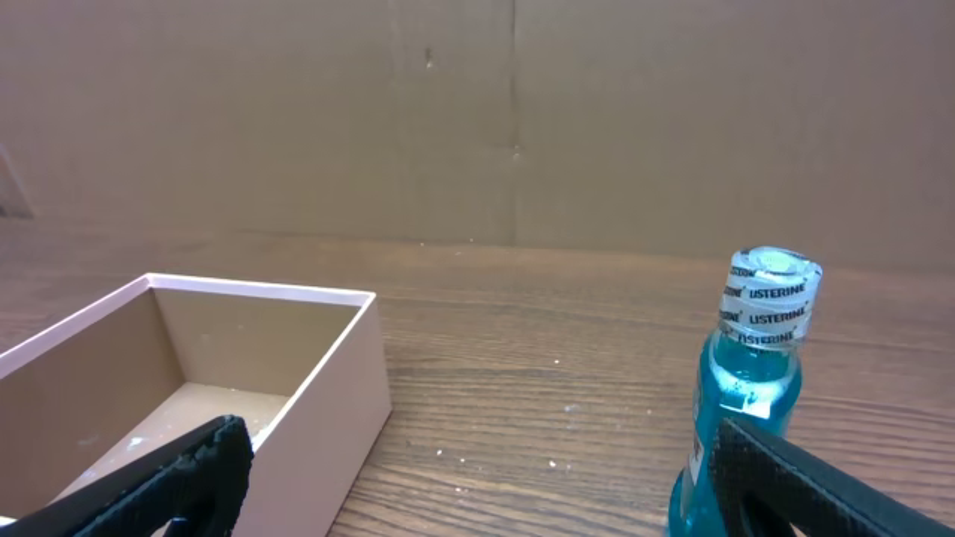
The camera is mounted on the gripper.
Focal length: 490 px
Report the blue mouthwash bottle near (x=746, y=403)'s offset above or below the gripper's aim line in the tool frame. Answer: The gripper should go 53 mm down.
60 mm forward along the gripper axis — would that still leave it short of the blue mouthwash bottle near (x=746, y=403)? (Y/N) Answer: Y
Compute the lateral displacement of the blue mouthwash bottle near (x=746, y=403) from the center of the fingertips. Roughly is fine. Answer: Something like 104 mm to the right.
